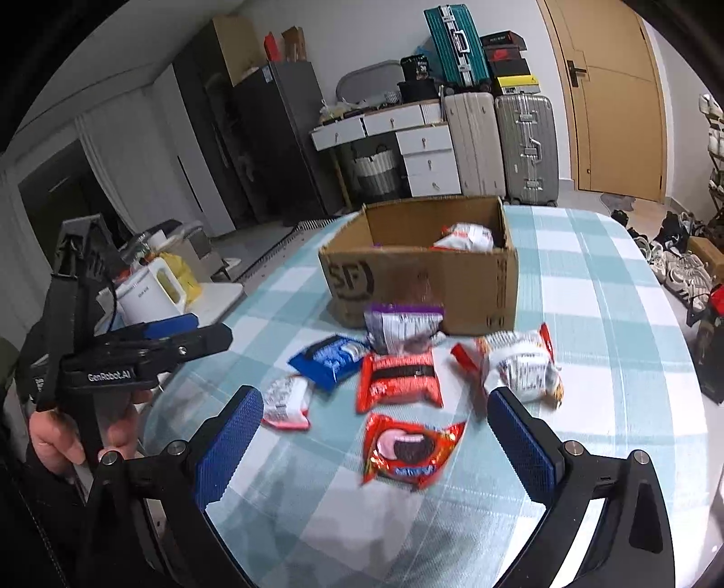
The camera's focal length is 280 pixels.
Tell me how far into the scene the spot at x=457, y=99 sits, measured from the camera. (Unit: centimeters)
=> 137.8 centimeters
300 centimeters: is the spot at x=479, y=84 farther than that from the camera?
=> No
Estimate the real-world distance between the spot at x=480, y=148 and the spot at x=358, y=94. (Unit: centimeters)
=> 140.2 centimeters
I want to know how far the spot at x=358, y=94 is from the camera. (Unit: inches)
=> 81.2 inches
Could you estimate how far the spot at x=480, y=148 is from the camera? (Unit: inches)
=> 62.2 inches
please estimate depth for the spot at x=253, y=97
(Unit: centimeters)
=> 182.2 centimeters
